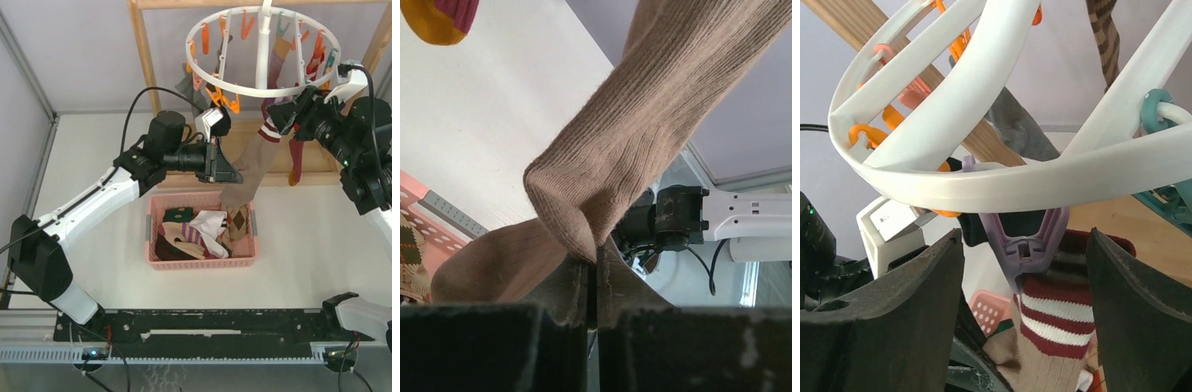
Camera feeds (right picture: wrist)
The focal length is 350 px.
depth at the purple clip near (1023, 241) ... 0.154 meters
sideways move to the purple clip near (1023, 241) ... left by 0.001 meters
